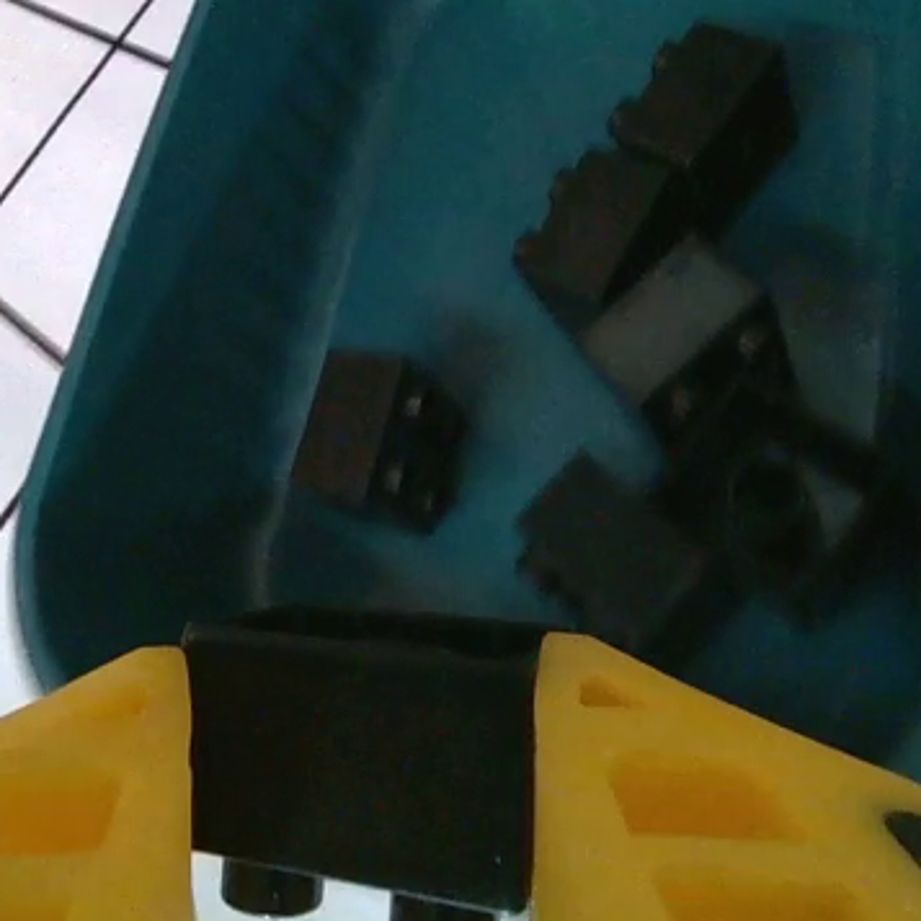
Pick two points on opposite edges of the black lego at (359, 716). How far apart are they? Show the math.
Actual size ≈ 2.5 cm
Opposite edges: (350, 880), (366, 615)
Apparent size = √((366 − 350)² + (880 − 615)²) = 265 px
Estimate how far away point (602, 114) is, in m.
0.25
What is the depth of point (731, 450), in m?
0.18
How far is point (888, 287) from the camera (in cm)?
19.7
